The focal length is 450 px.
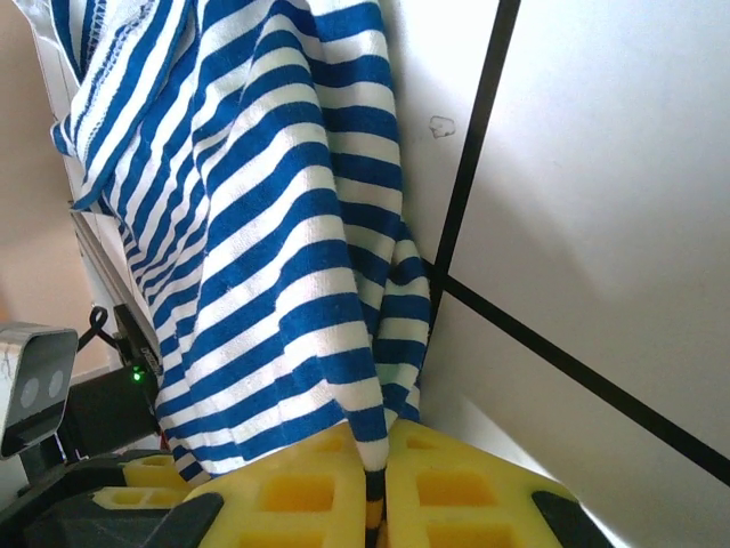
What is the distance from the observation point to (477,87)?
3.07 inches

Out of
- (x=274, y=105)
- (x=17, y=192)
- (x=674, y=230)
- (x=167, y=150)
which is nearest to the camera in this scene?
(x=674, y=230)

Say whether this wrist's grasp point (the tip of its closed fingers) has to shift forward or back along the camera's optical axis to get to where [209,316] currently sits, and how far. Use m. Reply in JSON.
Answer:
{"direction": "forward", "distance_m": 0.025}

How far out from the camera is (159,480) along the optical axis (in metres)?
0.18

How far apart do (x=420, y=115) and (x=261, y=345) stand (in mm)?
65

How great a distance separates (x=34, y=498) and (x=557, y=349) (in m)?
0.18

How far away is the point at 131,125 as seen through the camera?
6.60 inches

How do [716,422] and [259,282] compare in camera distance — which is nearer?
[716,422]

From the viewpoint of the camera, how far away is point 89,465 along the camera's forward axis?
18.3cm

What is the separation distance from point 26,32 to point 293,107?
522 millimetres

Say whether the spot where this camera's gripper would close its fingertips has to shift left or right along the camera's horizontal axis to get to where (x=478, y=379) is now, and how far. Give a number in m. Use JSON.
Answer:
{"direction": "right", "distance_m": 0.023}

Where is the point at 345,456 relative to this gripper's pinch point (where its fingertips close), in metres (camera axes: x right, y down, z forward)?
(-0.005, -0.005, -0.018)

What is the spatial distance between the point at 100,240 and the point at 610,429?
47.2 centimetres

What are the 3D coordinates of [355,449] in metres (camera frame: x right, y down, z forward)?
(-0.002, 0.029, 0.077)

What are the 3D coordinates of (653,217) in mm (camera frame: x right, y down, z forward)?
(40, -9, 63)

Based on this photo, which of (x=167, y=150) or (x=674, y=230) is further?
(x=167, y=150)

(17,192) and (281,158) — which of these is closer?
(281,158)

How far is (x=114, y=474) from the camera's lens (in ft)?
0.58

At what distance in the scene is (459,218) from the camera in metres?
0.09

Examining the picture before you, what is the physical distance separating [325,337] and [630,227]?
5.1cm

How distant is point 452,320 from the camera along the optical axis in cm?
9.9

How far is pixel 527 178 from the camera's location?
76mm

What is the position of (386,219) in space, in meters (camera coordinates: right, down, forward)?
(0.005, -0.012, 0.095)

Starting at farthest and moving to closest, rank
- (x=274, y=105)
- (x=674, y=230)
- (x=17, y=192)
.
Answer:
(x=17, y=192) > (x=274, y=105) > (x=674, y=230)

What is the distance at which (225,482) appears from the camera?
0.219ft

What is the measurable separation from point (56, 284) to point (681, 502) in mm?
699

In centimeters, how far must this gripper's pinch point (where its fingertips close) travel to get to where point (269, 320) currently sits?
3.8
